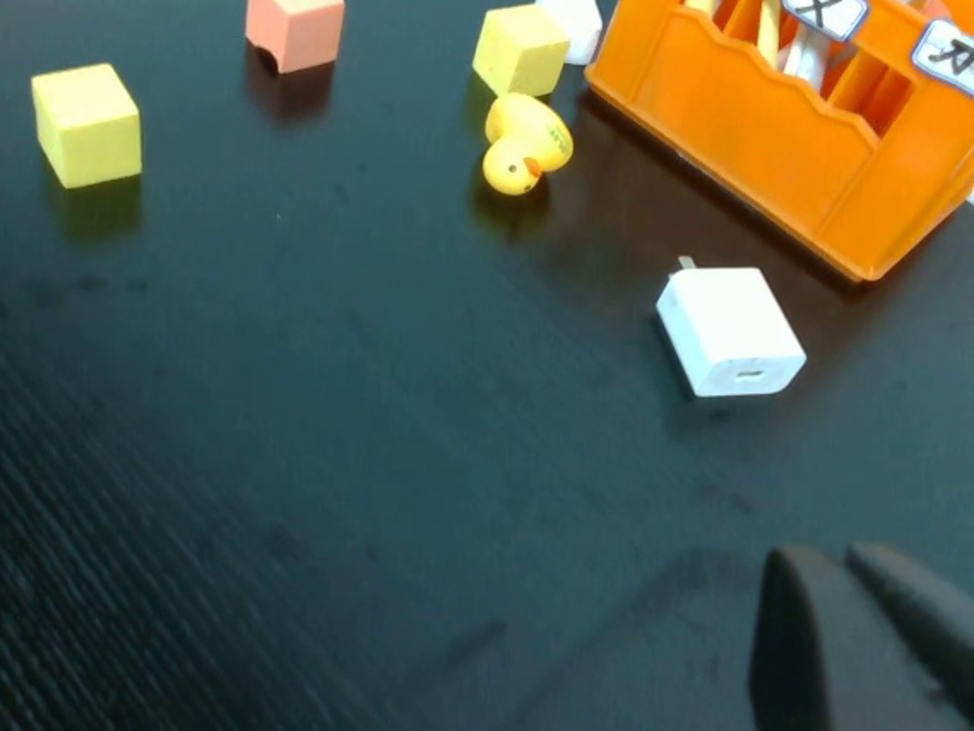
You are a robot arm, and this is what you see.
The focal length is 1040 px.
the white charger z distance from camera (inches):
18
the white charger measured width (inches):
2
